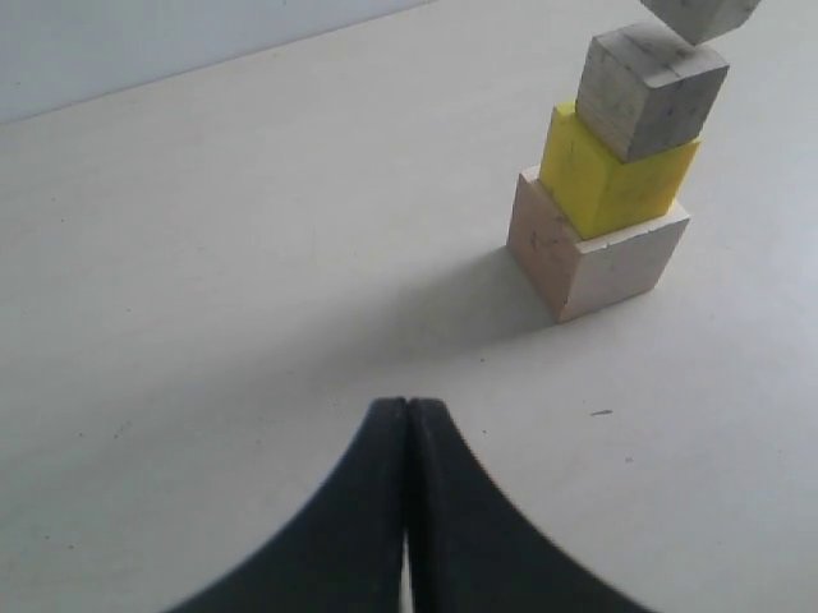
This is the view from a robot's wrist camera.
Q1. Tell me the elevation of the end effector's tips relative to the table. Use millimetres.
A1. About 266 mm.

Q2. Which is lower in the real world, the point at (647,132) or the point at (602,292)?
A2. The point at (602,292).

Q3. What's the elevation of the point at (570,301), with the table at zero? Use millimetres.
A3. About 27 mm.

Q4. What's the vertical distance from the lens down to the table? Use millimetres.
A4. About 382 mm.

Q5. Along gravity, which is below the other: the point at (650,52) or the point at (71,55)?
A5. The point at (71,55).

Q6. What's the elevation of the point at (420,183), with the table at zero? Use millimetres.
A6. About 0 mm.

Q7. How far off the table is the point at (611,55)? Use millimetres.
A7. About 186 mm.

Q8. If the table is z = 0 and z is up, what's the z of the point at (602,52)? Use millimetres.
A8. About 184 mm.

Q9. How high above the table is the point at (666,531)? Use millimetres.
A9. About 0 mm.

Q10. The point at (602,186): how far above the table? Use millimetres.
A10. About 123 mm.

